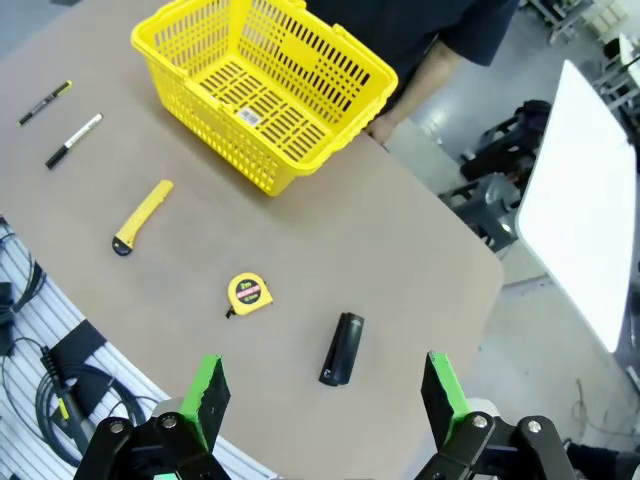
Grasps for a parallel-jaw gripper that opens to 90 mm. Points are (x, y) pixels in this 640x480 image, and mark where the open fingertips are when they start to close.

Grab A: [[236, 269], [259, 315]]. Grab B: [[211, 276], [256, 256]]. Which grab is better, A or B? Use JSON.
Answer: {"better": "A", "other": "misses"}

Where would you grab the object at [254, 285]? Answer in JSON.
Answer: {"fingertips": [[228, 276], [270, 310]]}

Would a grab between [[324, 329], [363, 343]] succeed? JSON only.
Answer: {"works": true}

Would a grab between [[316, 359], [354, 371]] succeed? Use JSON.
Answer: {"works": true}

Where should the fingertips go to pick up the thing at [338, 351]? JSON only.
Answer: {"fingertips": [[319, 349], [360, 353]]}

